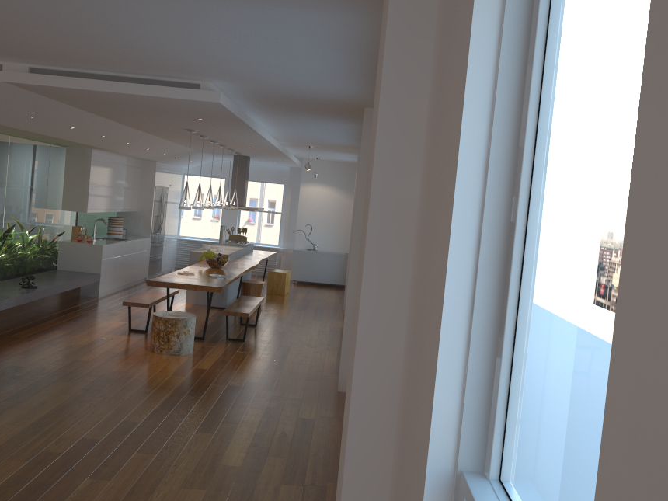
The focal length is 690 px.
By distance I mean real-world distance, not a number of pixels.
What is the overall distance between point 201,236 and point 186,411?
10.5 metres

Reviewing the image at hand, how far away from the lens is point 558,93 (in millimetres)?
1011

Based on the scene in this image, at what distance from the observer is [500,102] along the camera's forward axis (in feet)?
3.76

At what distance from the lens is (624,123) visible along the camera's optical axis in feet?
2.45

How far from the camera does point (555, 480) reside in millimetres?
871

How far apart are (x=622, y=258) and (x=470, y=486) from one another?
786 mm

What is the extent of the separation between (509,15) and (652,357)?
2.92 ft

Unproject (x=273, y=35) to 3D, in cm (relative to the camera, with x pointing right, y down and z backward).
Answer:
(-35, -123, -393)

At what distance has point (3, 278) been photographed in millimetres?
9131

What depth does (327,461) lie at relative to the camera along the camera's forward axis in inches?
189

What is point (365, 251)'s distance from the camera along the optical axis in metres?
1.79

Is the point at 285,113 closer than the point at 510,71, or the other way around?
the point at 510,71

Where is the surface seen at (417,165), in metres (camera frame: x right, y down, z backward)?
(0.22, -0.22, -1.78)

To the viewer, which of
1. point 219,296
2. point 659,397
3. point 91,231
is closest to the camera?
point 659,397

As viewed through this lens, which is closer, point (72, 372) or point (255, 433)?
point (255, 433)

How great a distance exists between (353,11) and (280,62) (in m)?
1.78

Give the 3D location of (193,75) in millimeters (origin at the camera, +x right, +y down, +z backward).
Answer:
(-1138, -1420, -5603)

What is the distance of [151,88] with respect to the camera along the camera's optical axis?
573 centimetres

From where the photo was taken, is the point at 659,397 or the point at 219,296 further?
the point at 219,296

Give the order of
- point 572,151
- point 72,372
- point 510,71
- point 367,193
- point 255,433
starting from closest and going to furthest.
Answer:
point 572,151
point 510,71
point 367,193
point 255,433
point 72,372

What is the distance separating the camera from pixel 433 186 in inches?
58.0

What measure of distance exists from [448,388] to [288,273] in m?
12.0

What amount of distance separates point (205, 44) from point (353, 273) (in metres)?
2.83
